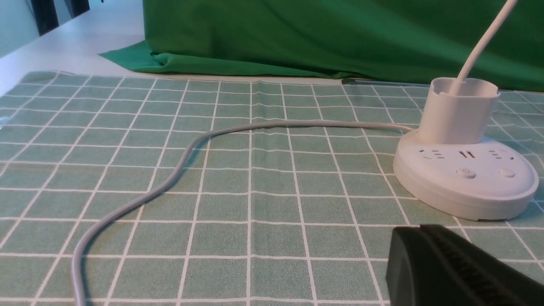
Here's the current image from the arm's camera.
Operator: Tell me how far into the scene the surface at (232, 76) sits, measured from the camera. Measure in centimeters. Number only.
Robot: 60.7
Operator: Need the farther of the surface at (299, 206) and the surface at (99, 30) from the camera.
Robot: surface at (99, 30)
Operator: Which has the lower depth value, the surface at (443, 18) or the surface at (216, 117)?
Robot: surface at (216, 117)
